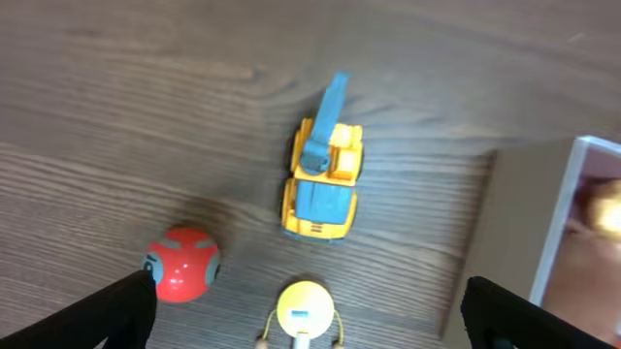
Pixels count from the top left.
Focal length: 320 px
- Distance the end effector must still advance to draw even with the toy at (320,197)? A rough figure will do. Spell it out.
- Twelve centimetres.
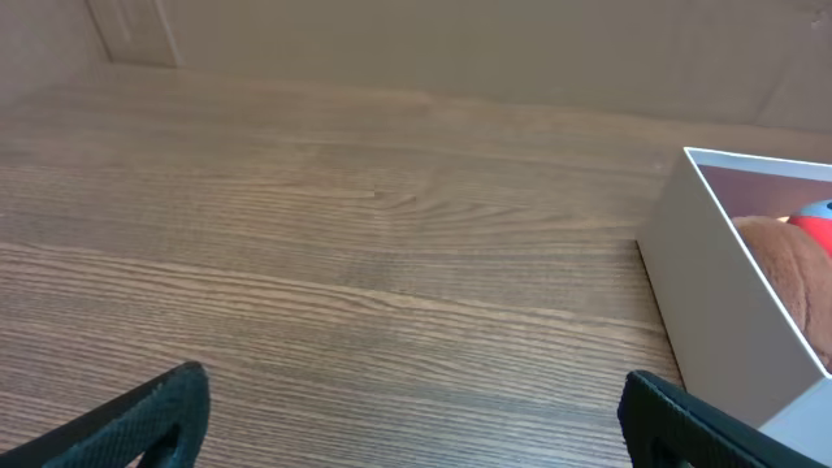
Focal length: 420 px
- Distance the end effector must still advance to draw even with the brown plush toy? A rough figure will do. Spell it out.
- Thirteen centimetres.
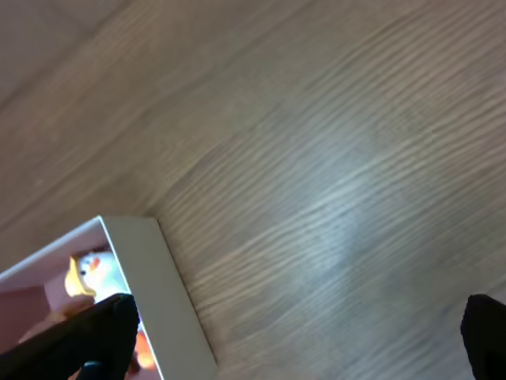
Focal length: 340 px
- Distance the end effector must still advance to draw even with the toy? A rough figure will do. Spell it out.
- Twenty-three centimetres.
